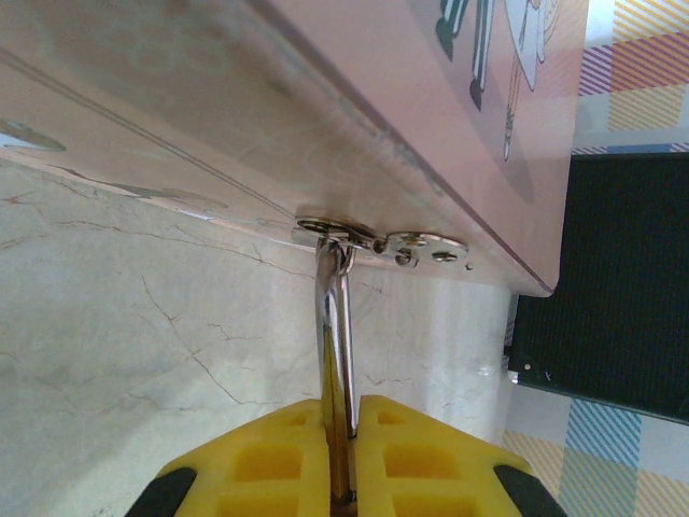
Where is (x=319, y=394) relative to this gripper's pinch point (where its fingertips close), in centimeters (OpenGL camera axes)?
(-0.9, -2.5, -9.7)

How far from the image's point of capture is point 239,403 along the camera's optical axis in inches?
5.84

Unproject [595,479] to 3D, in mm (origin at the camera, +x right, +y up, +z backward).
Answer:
(355, -303, -577)

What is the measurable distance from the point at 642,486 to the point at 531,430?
14.2cm

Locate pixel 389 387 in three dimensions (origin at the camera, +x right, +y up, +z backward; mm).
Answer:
(30, -76, -254)

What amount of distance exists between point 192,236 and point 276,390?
0.238 feet

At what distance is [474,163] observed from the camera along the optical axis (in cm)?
7.0

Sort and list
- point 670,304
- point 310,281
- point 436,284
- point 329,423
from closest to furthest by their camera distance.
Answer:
1. point 329,423
2. point 310,281
3. point 436,284
4. point 670,304

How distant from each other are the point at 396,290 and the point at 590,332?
35.2 cm

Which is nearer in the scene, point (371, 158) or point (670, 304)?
point (371, 158)

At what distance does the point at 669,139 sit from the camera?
660 millimetres

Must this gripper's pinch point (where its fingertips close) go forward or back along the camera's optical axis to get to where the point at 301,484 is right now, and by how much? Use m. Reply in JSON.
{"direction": "back", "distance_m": 0.034}

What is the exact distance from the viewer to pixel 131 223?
10.9cm

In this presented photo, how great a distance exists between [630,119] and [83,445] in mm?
791

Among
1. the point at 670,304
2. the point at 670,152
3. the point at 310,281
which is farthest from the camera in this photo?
the point at 670,152

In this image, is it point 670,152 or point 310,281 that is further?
point 670,152

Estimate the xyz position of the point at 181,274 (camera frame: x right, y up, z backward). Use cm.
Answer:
(-4.6, -0.4, -12.3)

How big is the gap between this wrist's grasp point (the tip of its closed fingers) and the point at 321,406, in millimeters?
18

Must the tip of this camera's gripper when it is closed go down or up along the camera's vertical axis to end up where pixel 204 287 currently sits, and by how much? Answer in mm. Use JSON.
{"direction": "up", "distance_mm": 27}

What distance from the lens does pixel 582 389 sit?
474 mm

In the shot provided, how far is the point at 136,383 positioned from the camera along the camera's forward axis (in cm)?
11.4

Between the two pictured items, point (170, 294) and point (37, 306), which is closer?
point (37, 306)

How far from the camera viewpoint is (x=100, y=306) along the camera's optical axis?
10.4 cm

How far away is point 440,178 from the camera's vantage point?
61mm

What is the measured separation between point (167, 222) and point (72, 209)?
0.03 meters

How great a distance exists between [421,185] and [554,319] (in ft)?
1.70

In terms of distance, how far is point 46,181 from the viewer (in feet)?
0.30
